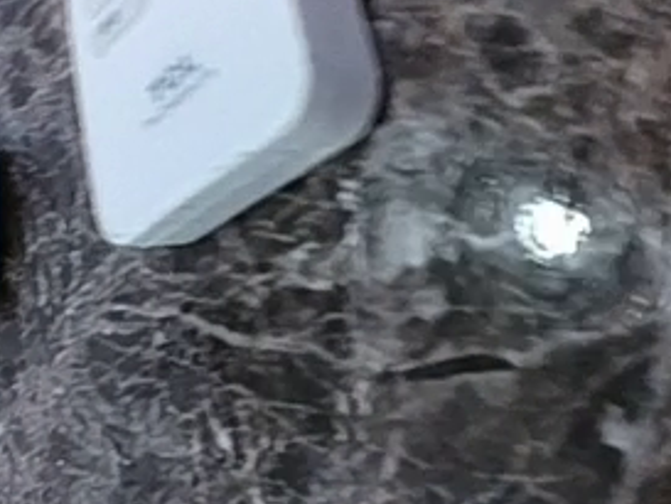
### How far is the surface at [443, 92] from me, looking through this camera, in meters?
0.108 meters

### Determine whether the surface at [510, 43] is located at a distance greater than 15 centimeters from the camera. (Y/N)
N

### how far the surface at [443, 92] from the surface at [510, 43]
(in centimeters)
1.1 centimeters

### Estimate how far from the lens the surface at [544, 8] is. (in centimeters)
9.7 centimeters

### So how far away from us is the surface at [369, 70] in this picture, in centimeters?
11.2 centimeters

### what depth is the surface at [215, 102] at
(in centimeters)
11.6 centimeters

